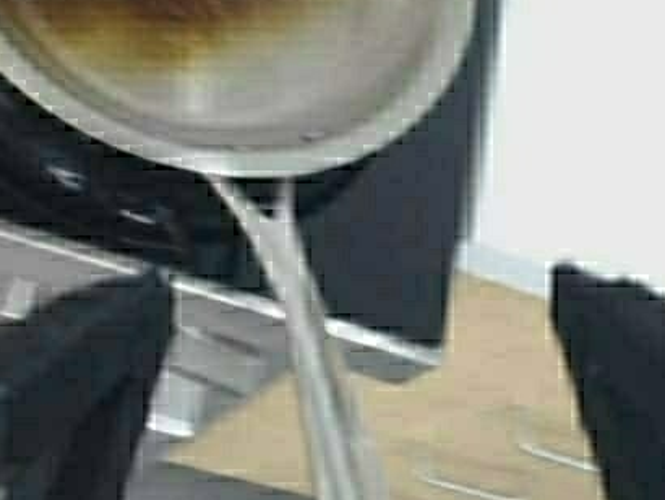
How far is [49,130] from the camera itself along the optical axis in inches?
15.35

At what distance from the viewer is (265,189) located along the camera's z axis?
1.256 ft

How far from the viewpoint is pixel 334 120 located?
1.304 ft

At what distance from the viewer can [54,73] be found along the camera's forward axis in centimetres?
35.7

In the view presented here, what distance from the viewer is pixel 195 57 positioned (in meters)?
0.393

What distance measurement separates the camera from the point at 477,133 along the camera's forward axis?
1.571 ft

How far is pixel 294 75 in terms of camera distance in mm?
406

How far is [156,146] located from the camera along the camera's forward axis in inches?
14.00

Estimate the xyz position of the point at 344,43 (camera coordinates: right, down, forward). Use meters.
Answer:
(0.005, -0.081, 0.418)

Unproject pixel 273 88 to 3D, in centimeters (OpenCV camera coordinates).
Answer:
(-2.2, -6.0, 40.0)

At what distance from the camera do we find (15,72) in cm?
34.3

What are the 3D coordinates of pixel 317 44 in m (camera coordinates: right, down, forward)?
(-0.006, -0.079, 0.414)
